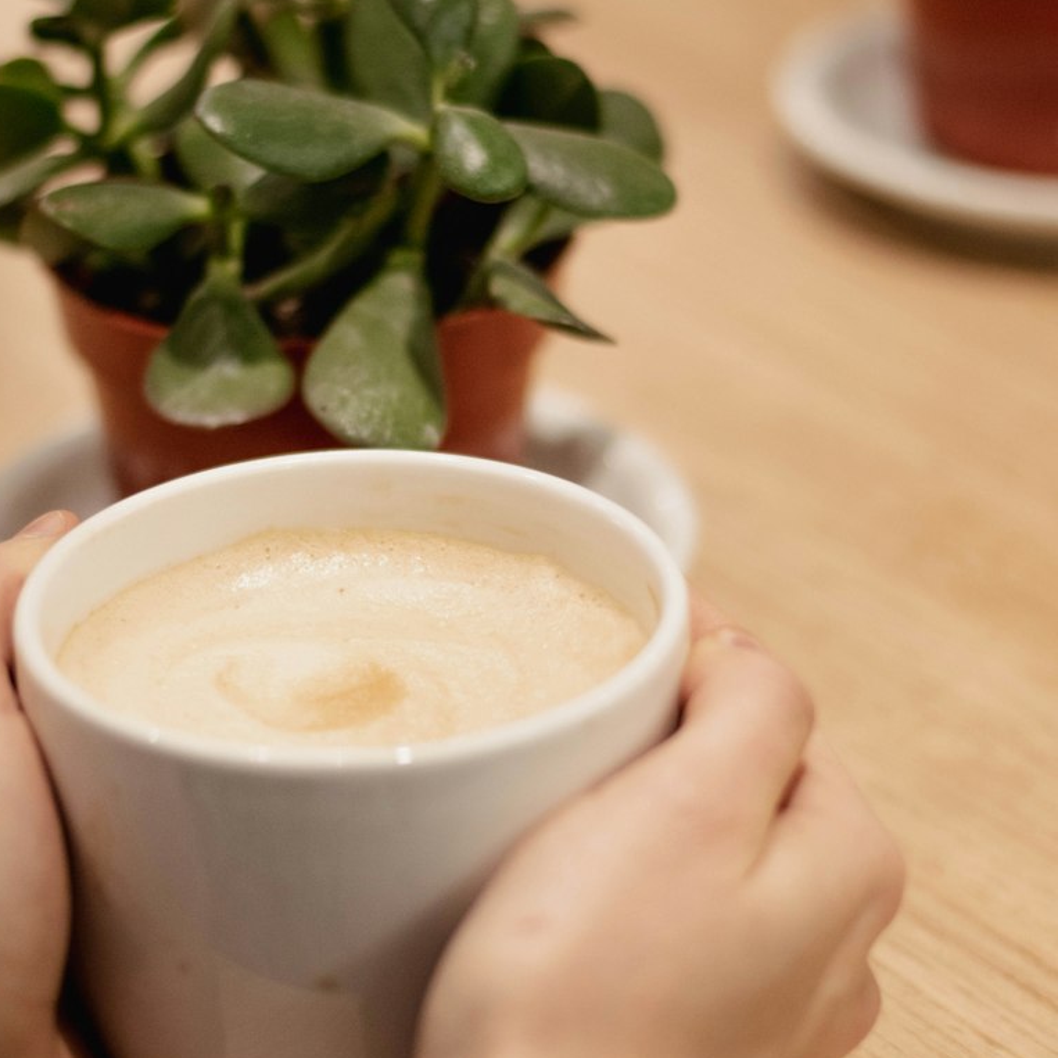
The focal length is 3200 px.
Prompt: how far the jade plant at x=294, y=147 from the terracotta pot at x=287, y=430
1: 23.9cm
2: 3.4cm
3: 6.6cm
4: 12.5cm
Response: 3

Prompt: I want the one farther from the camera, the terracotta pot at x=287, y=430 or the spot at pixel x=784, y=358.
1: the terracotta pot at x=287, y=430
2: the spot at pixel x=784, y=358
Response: 2

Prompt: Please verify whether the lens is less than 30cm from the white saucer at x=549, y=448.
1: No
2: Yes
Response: 1

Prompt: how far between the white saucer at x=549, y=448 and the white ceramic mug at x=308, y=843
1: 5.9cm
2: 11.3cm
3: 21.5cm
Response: 3

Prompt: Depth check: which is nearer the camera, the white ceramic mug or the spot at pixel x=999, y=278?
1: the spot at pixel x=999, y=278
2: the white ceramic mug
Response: 2

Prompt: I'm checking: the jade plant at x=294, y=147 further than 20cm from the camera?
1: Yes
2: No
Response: 1

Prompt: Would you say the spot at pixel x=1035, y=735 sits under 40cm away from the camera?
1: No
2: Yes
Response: 1

